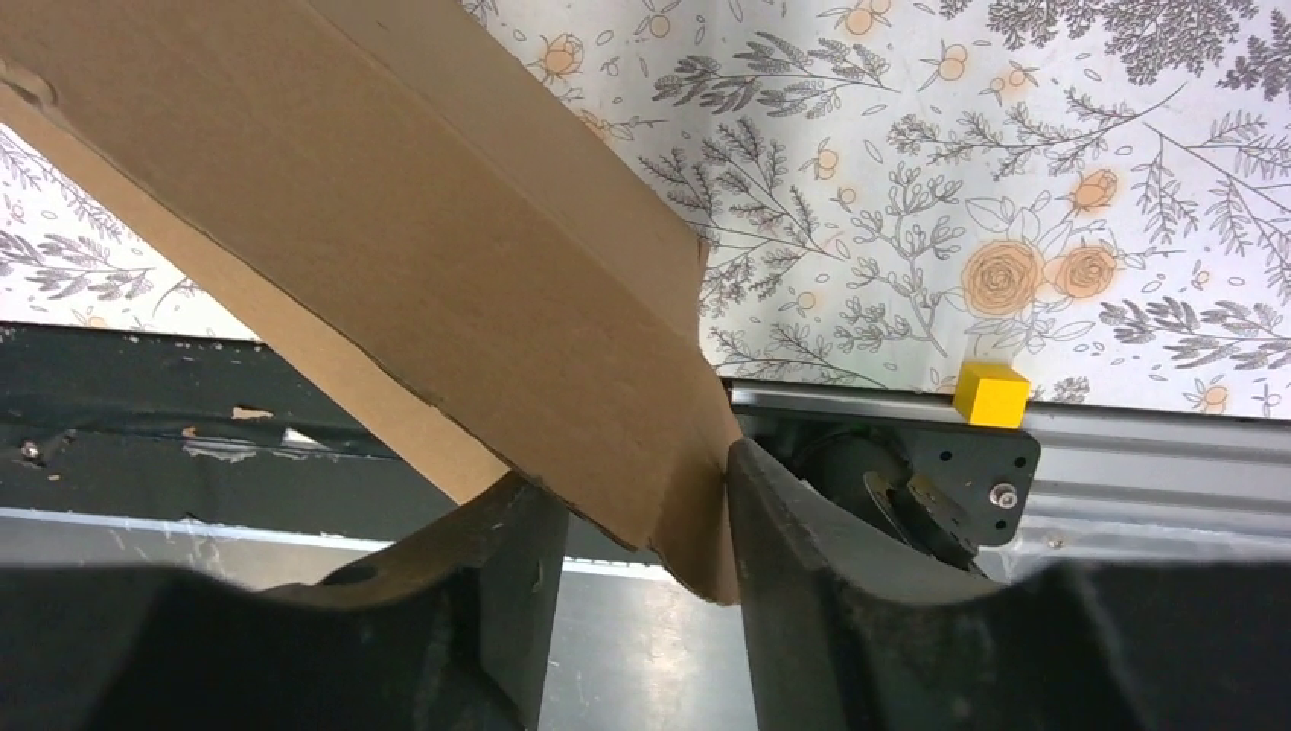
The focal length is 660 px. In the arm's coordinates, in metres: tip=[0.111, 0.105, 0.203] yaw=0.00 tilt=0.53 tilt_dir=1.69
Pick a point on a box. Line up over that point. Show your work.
Box: at (320, 140)
Spot straight below the gripper: (648, 453)
Error right in the image ≈ -0.047 m
Error up in the image ≈ 0.068 m
Image right, in the arm's axes = (cos(yaw), sin(yaw)) = (cos(0.00), sin(0.00)) = (1.000, 0.000)
Image up, in the arm's axes = (-sin(yaw), cos(yaw)) = (0.000, 1.000)
Move = error right × image right + error up × image up = -0.047 × (1.000, 0.000) + 0.068 × (0.000, 1.000) = (-0.047, 0.068) m
New position = tip + move = (0.111, 0.105) + (-0.047, 0.068) = (0.064, 0.173) m
Distance to move = √((-0.047)² + 0.068²) = 0.083 m
Lined up to begin with (within 0.02 m)? 0.083 ≥ 0.02, so no
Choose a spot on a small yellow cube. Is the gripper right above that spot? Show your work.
Small yellow cube: at (993, 392)
Spot straight below the gripper: (648, 453)
Error right in the image ≈ 0.157 m
Error up in the image ≈ -0.053 m (measured parallel to the ground, though from here the point appears above the landing spot)
Image right, in the arm's axes = (cos(yaw), sin(yaw)) = (cos(0.00), sin(0.00)) = (1.000, 0.000)
Image up, in the arm's axes = (-sin(yaw), cos(yaw)) = (0.000, 1.000)
Move = error right × image right + error up × image up = 0.157 × (1.000, 0.000) + (-0.053) × (0.000, 1.000) = (0.157, -0.053) m
New position = tip + move = (0.111, 0.105) + (0.157, -0.053) = (0.268, 0.052) m
Distance to move = √(0.157² + (-0.053)²) = 0.166 m
Lined up (within 0.02 m)? 0.166 ≥ 0.02, so no
